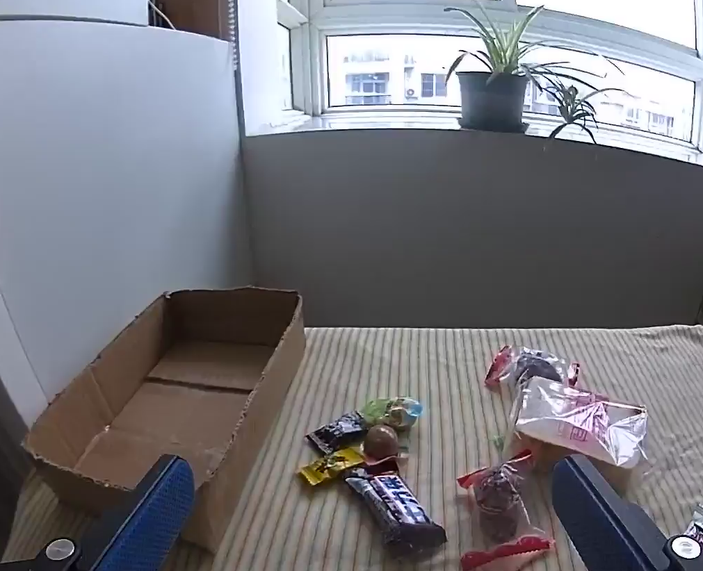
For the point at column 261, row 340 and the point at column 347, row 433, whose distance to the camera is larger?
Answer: point at column 261, row 340
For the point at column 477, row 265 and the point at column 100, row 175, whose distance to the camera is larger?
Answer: point at column 477, row 265
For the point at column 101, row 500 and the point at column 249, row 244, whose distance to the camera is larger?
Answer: point at column 249, row 244
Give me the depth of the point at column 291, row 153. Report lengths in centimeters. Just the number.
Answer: 81.0
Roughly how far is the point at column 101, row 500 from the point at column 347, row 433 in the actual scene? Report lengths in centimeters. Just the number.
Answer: 19.3
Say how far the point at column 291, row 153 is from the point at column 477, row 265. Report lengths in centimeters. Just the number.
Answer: 44.3
